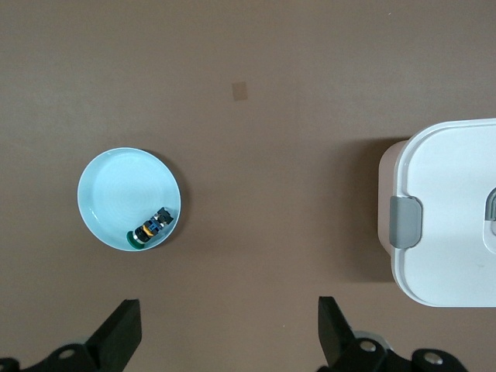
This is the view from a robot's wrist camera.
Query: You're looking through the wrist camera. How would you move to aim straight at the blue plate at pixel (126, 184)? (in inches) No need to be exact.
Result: 8 in left / 2 in up
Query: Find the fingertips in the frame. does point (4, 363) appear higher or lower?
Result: lower
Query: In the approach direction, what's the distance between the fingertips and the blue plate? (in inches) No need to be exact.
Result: approx. 15 in
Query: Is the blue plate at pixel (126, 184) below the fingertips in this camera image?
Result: no
